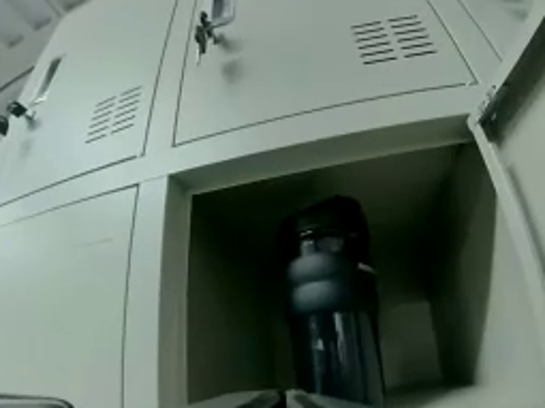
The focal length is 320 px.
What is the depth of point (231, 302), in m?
0.322
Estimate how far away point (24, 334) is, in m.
0.245
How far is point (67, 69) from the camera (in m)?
0.408
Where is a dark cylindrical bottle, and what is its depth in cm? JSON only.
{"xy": [330, 304], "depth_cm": 26.2}
